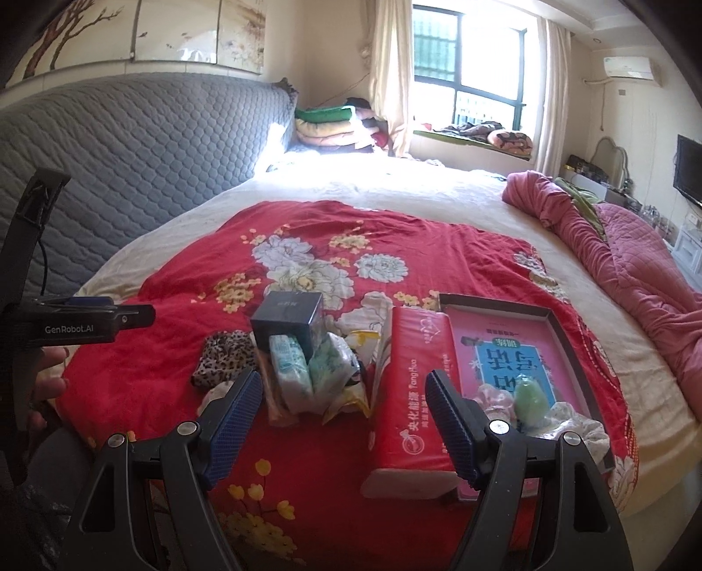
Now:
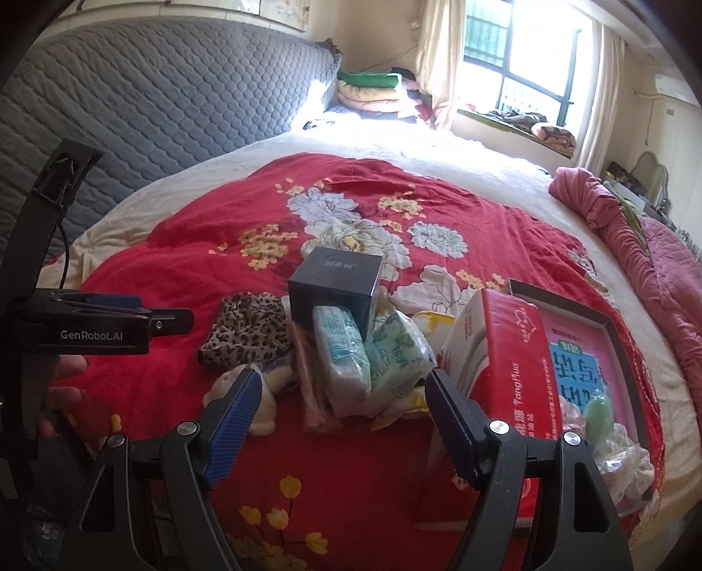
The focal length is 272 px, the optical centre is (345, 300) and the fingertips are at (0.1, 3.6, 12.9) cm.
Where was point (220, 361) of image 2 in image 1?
[207, 382]
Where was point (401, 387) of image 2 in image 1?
[335, 387]
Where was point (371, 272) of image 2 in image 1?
[312, 305]
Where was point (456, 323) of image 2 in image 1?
[379, 336]
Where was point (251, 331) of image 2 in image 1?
[227, 359]
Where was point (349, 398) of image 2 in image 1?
[295, 397]
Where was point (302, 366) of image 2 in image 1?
[265, 379]
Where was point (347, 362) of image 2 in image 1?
[289, 370]
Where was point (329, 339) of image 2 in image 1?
[278, 357]
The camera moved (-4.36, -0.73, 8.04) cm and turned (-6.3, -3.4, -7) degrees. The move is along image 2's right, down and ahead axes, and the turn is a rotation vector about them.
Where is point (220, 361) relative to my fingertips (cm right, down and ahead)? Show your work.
Same point in image 1: (207, 382)
Lens distortion: too large to triangulate
Depth ~ 20.9 cm
Right of the camera ~ -10.6 cm
Down from the camera ~ 5.1 cm
From the fingertips = (right, down, depth) - fingertips = (-10.6, 5.1, 20.9) - (0.1, 3.6, 12.9) = (-10.7, 1.5, 8.0) cm
If I closed now, would that point be between the fingertips? no
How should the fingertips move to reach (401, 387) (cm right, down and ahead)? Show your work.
Same point in image 1: (335, 387)
Lens distortion: too large to triangulate
Depth ~ 18.6 cm
Right of the camera ~ 4.0 cm
Down from the camera ~ 6.2 cm
From the fingertips = (right, down, depth) - fingertips = (4.0, 6.2, 18.6) - (0.1, 3.6, 12.9) = (3.9, 2.6, 5.7) cm
If I closed now, would that point be between the fingertips? no
